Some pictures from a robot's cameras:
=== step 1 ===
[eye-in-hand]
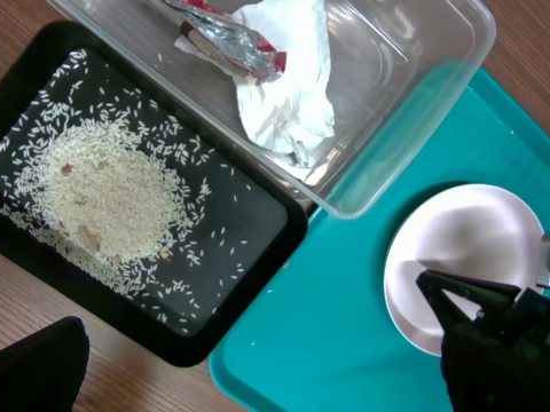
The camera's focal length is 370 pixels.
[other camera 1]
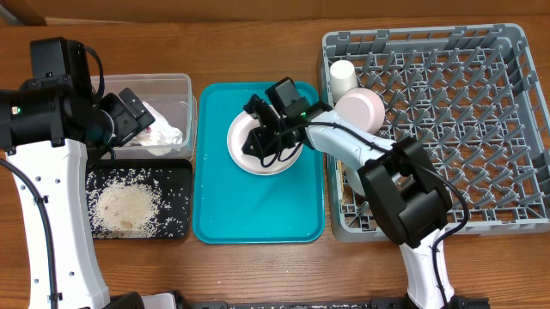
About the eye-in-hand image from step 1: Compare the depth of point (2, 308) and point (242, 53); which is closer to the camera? Looks like point (242, 53).
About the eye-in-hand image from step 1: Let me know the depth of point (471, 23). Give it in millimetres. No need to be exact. I'd say 273 millimeters.
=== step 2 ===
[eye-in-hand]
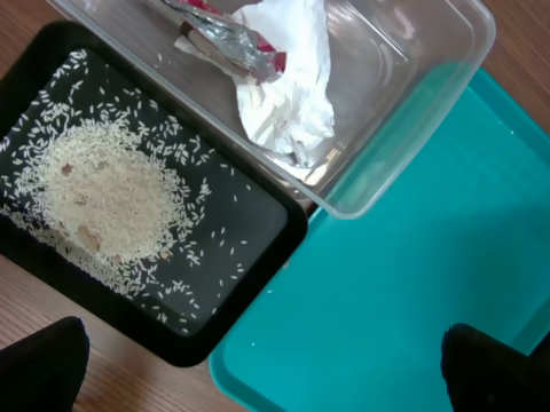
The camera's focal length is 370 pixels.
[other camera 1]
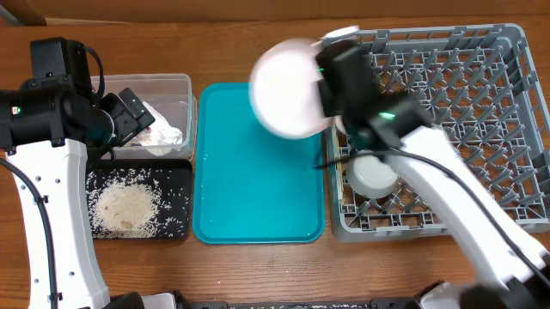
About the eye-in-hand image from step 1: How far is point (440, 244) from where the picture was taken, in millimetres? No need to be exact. Somewhere near 397 millimeters.
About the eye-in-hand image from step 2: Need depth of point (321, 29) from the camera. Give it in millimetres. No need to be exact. 309 millimeters, roughly.
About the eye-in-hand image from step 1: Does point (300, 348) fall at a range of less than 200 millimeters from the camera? no
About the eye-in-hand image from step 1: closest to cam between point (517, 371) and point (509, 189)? Point (517, 371) sits closer.
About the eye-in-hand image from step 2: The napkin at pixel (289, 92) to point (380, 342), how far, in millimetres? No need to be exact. 280 millimeters or so.
